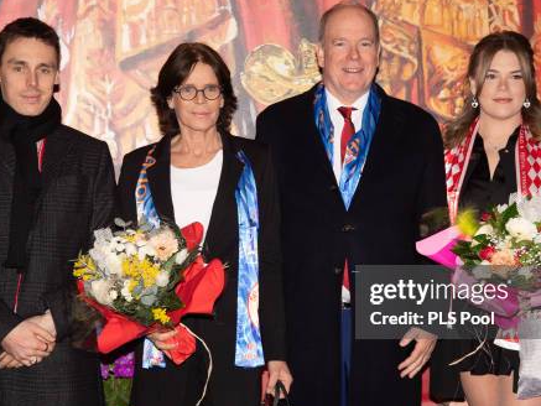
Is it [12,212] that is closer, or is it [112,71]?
[12,212]

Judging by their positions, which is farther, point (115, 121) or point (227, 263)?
point (115, 121)

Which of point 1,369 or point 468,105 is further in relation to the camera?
point 468,105

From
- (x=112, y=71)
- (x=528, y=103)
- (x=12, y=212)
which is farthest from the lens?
(x=112, y=71)

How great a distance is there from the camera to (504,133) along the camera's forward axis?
11.9ft

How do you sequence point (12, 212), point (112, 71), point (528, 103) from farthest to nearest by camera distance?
1. point (112, 71)
2. point (528, 103)
3. point (12, 212)

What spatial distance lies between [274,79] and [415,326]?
2192 mm

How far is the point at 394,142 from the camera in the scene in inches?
130

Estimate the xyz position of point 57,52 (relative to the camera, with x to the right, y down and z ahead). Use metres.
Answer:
(-0.79, -0.56, 3.22)

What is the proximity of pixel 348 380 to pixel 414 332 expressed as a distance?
307mm

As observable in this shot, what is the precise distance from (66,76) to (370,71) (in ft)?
7.16

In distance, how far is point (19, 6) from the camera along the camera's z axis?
4860 millimetres

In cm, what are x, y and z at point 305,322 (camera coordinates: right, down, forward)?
(13, 45, 325)

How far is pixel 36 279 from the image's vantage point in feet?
9.78

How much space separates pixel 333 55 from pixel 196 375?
4.42ft

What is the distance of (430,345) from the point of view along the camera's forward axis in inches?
127

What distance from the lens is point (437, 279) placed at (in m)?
3.30

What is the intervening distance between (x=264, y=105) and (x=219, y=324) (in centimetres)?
222

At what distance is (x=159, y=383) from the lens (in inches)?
119

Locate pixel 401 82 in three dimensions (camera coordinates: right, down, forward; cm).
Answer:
(77, -71, 507)

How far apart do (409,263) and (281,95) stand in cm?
202

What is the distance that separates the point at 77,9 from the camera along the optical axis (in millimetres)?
4889

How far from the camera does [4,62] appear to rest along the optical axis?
3.13m
